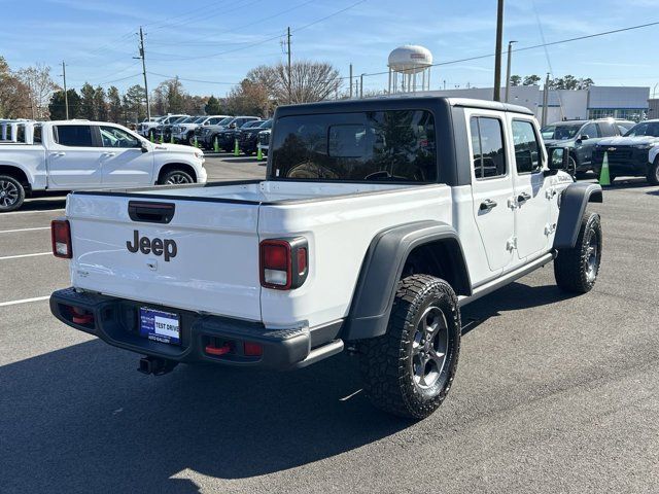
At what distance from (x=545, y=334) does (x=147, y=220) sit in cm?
358

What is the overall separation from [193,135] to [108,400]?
33104 millimetres

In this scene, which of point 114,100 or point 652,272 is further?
point 114,100

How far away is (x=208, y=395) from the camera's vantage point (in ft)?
13.7

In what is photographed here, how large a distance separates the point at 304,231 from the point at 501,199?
2.42m

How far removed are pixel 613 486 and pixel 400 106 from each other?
2.82 m

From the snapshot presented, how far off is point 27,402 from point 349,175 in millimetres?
2810

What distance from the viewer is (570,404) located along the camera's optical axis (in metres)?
3.92

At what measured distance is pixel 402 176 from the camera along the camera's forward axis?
4.52 meters

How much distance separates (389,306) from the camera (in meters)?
3.38

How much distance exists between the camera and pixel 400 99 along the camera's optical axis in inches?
176

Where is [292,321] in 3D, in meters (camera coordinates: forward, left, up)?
(3.00, 0.18, -0.37)

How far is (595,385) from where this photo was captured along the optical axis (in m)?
4.21

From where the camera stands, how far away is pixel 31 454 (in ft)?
11.1

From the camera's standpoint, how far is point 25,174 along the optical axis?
1270 centimetres

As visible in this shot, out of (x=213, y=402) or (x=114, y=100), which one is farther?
(x=114, y=100)

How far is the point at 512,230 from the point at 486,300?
149cm

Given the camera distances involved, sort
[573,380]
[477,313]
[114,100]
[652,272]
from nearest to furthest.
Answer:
[573,380] < [477,313] < [652,272] < [114,100]

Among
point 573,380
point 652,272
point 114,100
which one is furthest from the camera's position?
point 114,100

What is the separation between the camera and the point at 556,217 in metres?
6.00

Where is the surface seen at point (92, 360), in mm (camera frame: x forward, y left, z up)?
(4762, 1875, -899)

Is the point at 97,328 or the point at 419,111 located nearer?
the point at 97,328

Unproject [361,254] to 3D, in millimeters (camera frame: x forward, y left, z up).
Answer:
(3361, -181, -43)
